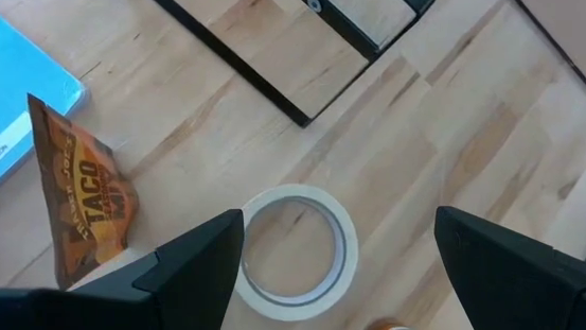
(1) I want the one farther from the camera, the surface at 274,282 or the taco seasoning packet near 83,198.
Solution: surface at 274,282
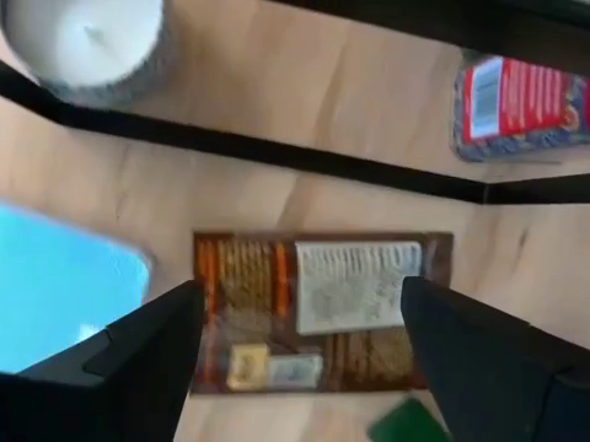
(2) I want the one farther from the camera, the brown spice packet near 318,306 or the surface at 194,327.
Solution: brown spice packet near 318,306
